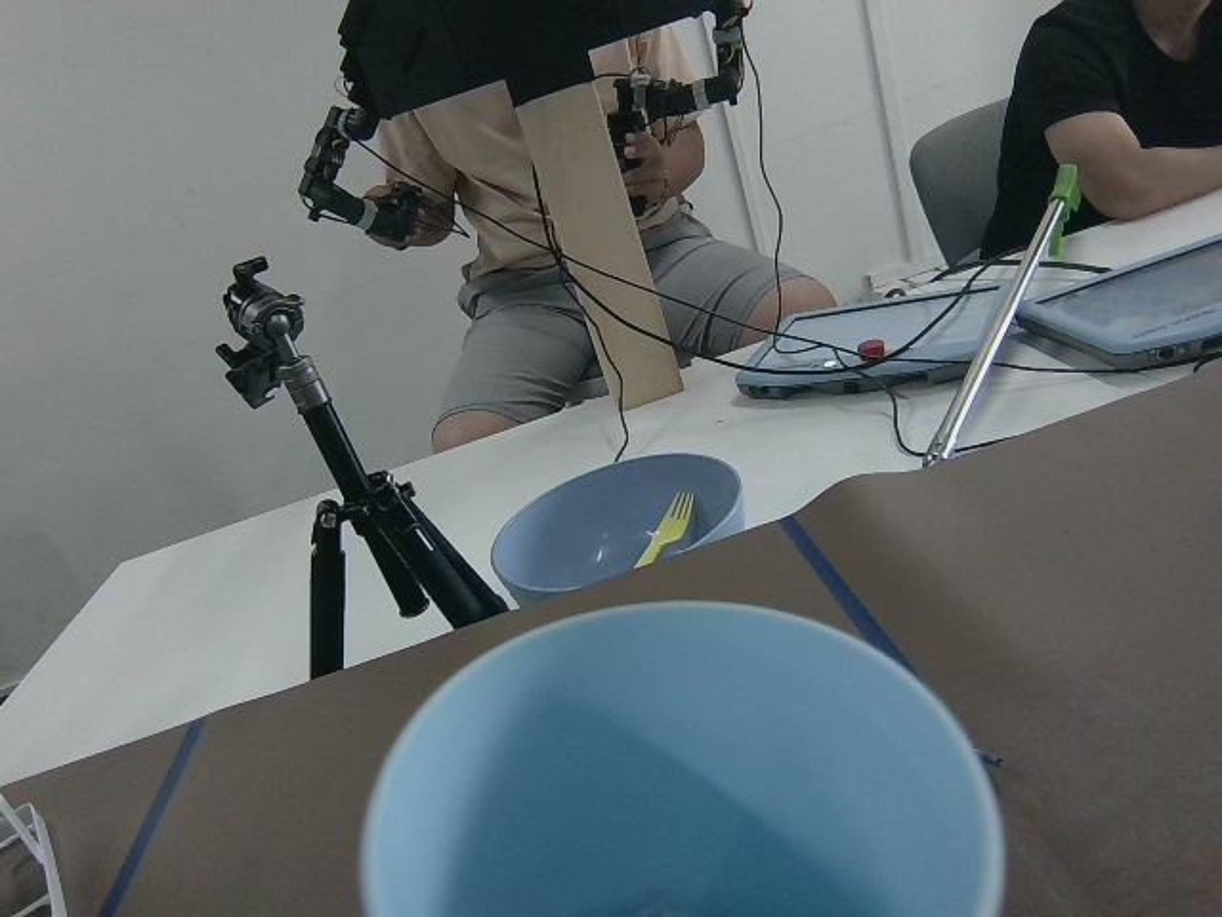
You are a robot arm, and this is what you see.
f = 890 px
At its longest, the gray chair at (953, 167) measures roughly ten inches.
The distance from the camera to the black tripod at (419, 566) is twenty-three inches.
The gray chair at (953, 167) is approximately six inches in width.
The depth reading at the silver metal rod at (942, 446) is thirty inches.
